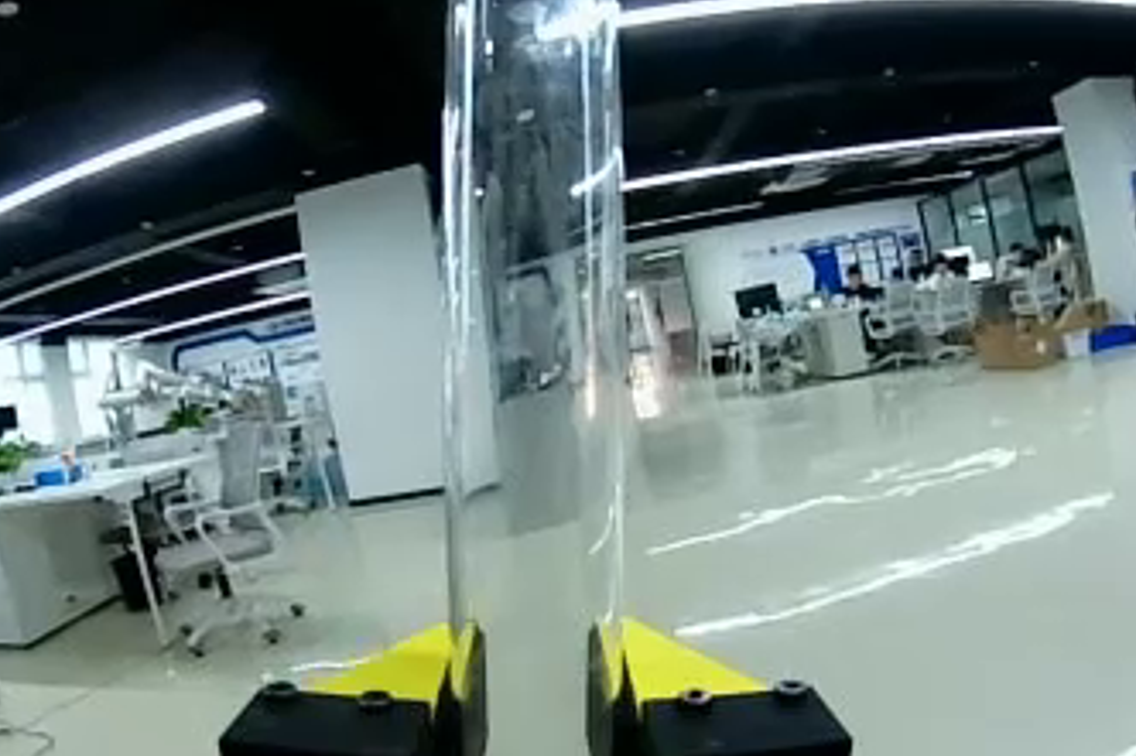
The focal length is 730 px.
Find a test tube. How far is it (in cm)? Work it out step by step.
Location: (528, 80)
Edge pixels: (446, 454), (621, 454)
Apparent span = 621 - 446 = 175 px
Real span ~ 2.2 cm
Distance from the camera = focal length * real span / apparent span = 730 * 2.2 / 175 = 9.2 cm
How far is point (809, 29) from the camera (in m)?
4.10
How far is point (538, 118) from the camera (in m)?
0.09
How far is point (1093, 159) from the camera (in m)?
4.74
